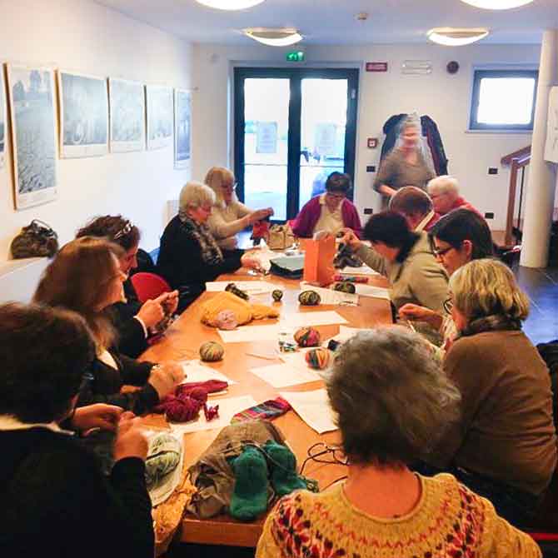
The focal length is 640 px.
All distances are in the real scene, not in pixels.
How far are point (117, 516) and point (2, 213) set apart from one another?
139 inches

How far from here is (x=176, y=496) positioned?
1.54 m

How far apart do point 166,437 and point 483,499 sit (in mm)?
868

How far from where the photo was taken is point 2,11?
411cm

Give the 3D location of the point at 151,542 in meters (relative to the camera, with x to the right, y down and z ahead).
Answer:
(-0.26, 0.53, 1.29)

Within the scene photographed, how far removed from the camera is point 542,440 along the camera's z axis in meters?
1.81

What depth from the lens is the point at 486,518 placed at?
1.13 meters

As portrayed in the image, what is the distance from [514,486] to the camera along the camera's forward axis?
182cm

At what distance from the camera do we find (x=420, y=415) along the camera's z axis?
111 centimetres

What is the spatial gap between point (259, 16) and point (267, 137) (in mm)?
2972

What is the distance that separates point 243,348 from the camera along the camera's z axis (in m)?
2.61

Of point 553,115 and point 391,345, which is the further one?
point 553,115

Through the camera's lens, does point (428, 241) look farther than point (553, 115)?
No

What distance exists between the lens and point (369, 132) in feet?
28.9

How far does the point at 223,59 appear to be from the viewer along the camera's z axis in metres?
8.86

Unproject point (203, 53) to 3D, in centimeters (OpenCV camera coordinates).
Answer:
(-104, -310, 884)

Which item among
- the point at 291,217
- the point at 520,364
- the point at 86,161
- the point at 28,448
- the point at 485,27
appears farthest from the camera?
the point at 291,217

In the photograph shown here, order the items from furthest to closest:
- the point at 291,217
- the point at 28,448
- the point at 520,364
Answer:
the point at 291,217 → the point at 520,364 → the point at 28,448

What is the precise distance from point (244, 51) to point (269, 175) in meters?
1.73

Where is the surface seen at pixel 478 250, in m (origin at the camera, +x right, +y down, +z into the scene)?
(0.89, -0.13, 2.85)

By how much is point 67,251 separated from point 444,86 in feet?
24.7

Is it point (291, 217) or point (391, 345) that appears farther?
point (291, 217)

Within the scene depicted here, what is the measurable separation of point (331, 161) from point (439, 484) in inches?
323
